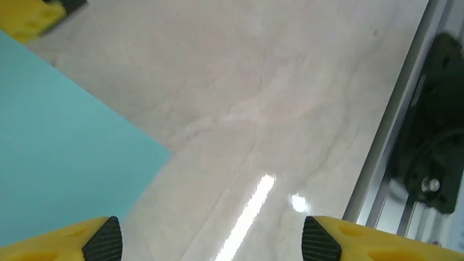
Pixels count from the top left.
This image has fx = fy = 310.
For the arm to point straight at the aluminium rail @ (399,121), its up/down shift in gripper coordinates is 0.060 m down.
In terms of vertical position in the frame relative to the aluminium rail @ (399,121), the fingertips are further down.
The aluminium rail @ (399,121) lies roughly 0.272 m from the fingertips.
